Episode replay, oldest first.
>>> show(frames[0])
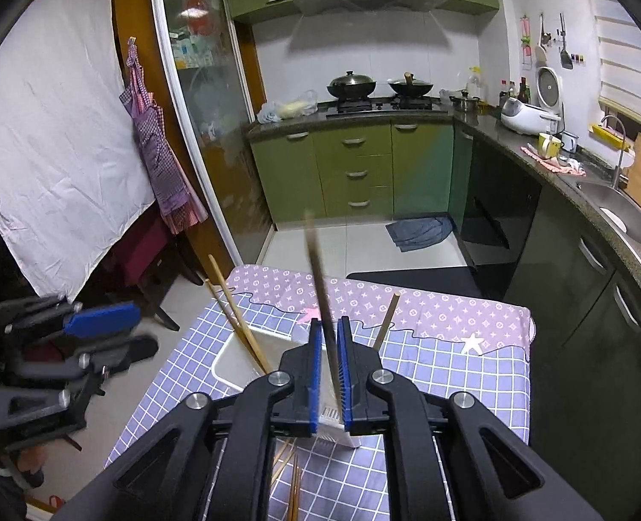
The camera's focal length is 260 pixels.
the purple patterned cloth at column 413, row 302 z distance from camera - 42.8 centimetres
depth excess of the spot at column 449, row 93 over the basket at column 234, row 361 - 118.7 centimetres
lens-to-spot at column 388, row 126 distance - 136.9 centimetres
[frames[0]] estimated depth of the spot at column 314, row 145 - 150.2 centimetres
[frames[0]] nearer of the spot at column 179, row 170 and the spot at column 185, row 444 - the spot at column 185, row 444
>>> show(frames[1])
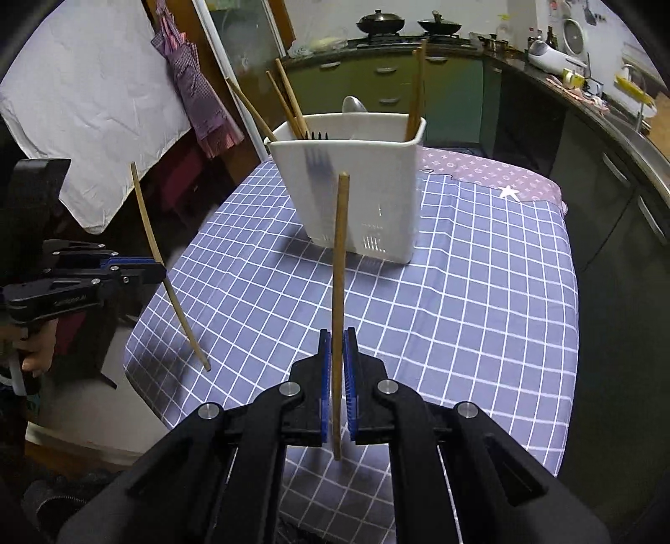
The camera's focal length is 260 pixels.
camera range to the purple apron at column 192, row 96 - 86.4 centimetres
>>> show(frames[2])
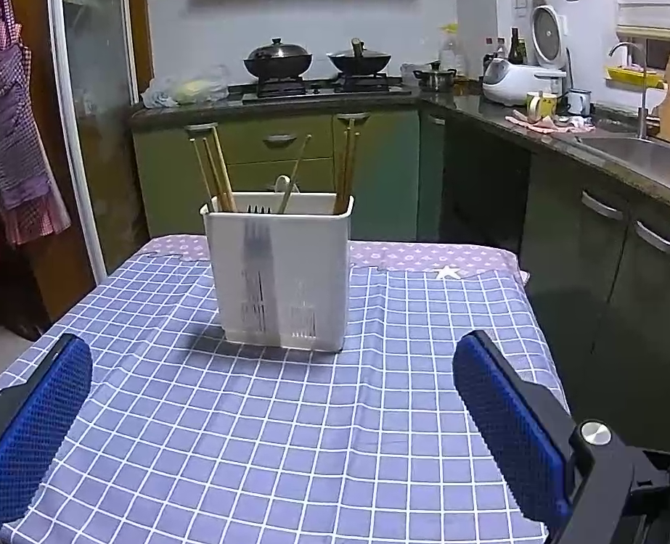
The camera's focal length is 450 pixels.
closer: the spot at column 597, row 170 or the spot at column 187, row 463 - the spot at column 187, row 463
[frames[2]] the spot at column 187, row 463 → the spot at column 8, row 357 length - 163.3 centimetres
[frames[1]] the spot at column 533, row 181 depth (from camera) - 32.8 centimetres
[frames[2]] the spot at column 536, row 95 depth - 115.4 centimetres
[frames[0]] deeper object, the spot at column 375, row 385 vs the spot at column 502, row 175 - the spot at column 502, row 175
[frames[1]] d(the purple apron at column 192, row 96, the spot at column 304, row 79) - 76.0 centimetres
